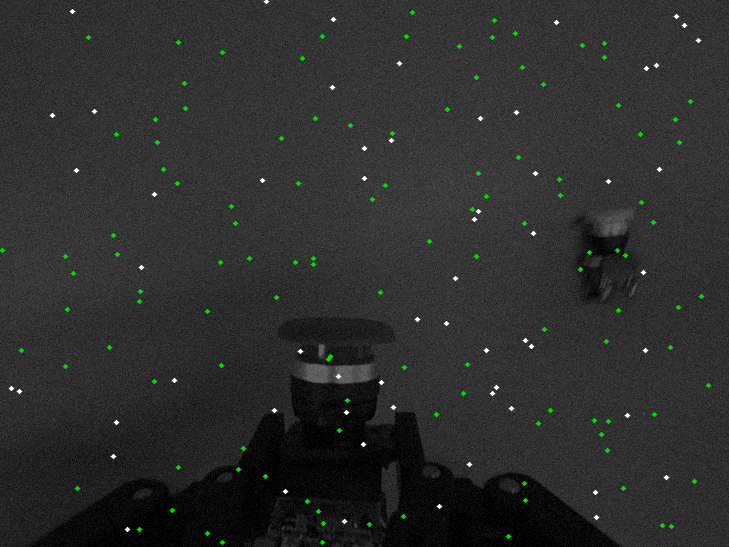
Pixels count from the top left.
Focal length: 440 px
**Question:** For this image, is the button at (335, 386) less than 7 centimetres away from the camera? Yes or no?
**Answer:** no

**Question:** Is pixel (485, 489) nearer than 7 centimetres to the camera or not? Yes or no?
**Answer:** no

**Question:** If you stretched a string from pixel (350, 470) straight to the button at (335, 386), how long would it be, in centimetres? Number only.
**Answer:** 2.6

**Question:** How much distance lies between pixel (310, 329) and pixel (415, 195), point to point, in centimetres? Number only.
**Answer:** 26.7

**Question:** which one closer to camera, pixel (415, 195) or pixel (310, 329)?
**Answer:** pixel (310, 329)

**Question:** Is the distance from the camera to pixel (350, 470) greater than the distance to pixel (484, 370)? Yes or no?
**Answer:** no

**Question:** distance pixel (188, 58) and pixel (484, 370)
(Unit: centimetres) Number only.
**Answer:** 37.4

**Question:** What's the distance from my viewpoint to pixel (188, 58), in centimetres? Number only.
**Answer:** 36.7

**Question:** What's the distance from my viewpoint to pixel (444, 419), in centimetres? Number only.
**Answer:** 40.5

